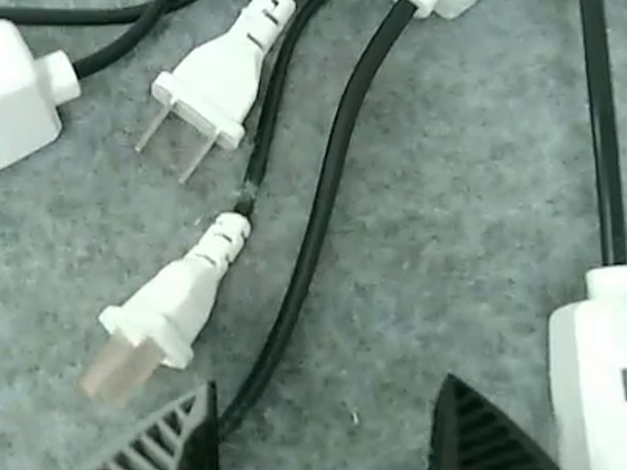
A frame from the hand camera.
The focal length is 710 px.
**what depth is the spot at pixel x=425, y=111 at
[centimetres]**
16.4

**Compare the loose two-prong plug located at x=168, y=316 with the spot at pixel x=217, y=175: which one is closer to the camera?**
loose two-prong plug located at x=168, y=316

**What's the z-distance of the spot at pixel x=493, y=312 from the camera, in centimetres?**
15.5

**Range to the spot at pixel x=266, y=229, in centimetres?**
15.3

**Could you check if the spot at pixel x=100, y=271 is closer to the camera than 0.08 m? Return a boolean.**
false

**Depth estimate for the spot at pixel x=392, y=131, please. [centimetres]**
16.2

